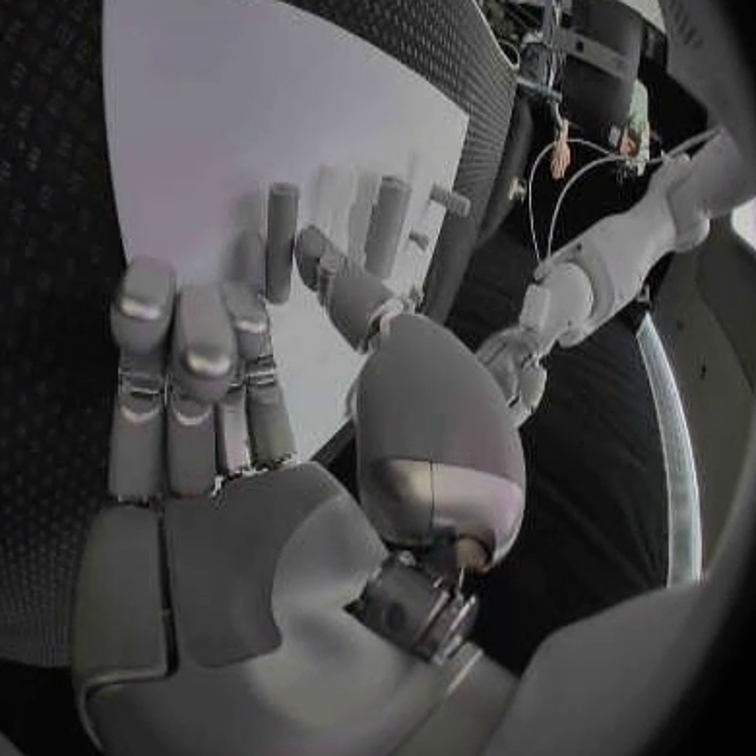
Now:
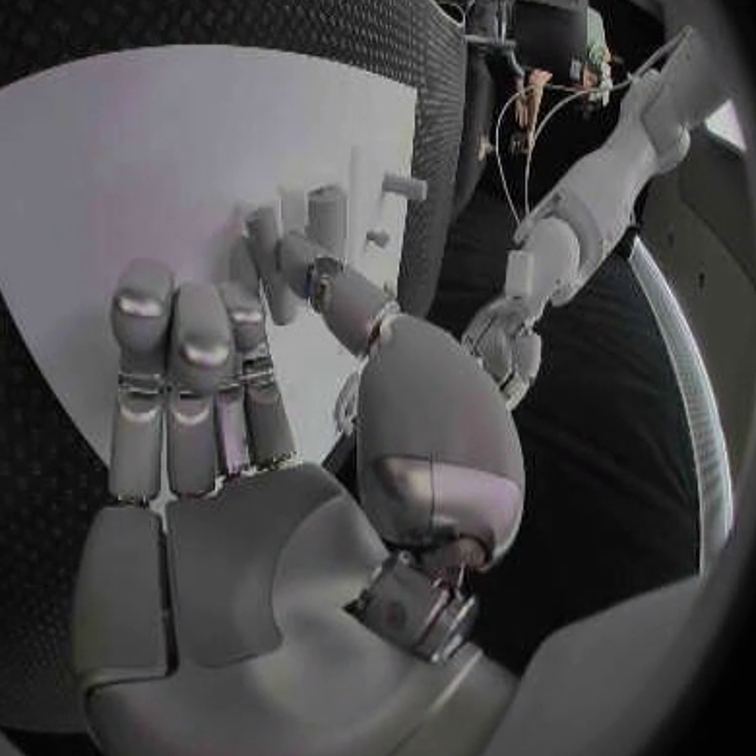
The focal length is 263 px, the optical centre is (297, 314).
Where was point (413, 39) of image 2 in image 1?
[468, 64]
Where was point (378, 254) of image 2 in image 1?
[417, 256]
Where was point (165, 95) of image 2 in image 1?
[280, 49]
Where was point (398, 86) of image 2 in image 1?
[450, 104]
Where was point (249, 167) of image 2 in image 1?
[330, 137]
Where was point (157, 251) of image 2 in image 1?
[247, 181]
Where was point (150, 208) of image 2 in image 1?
[249, 140]
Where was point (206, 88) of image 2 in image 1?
[311, 56]
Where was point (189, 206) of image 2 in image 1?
[280, 151]
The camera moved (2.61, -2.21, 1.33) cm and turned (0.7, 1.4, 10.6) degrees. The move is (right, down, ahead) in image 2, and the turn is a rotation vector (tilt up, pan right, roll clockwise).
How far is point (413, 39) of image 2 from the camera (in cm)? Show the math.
Same point in image 1: (468, 64)
Lens distortion: too large to triangulate
Estimated depth ≈ 22.7 cm
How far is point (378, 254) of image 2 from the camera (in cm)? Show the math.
Same point in image 1: (417, 256)
Lens distortion: too large to triangulate
Estimated depth ≈ 29.1 cm
